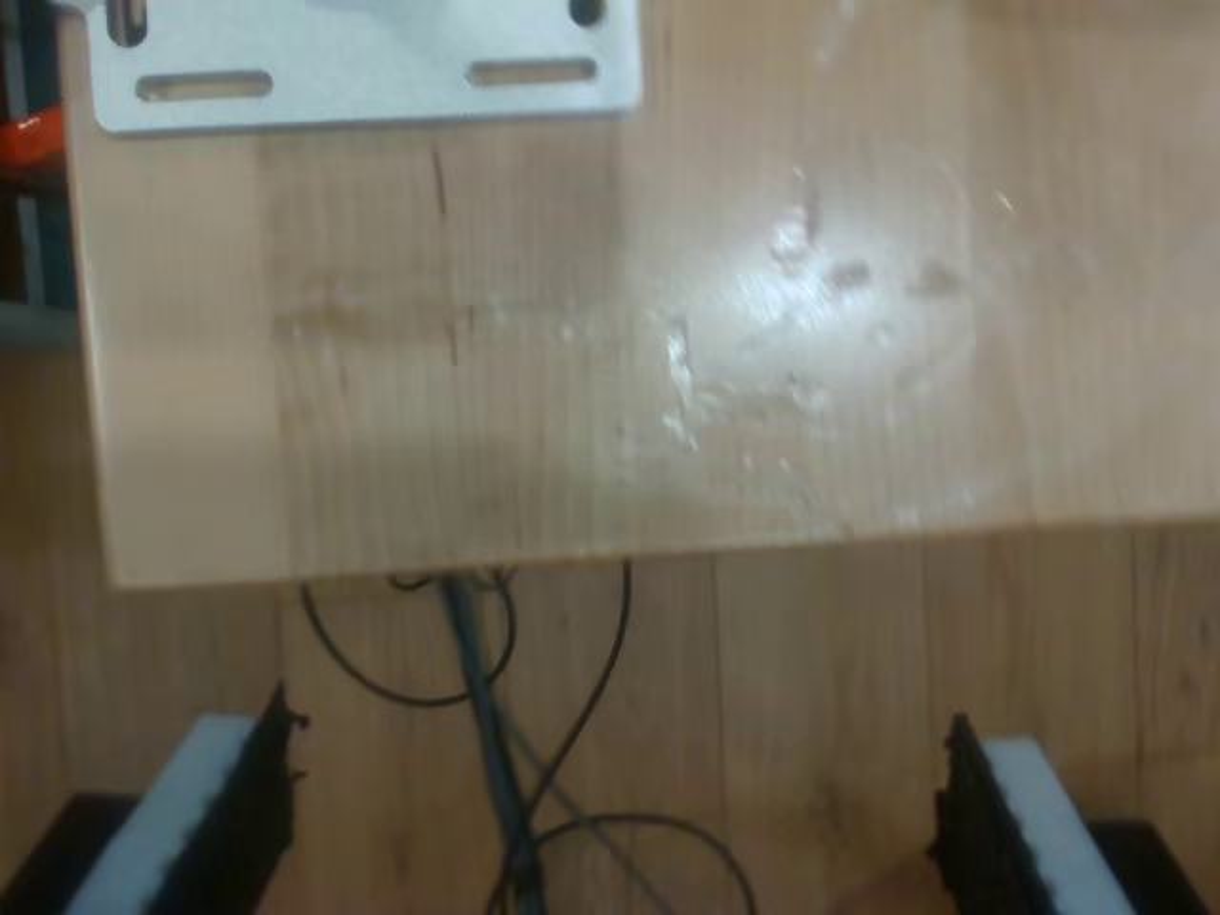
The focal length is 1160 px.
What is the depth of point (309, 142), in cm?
27.4
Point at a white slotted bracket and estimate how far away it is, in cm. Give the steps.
Pixel: (365, 65)
Edges: (90, 66), (641, 66)
Size in pixels = 641 - 90 = 551 px
Real size ≈ 12.5 cm
Distance = focal length * real size / size in pixels = 1160 * 12.5 / 551 = 26.3 cm
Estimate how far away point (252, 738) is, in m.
0.112
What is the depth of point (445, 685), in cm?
113.6
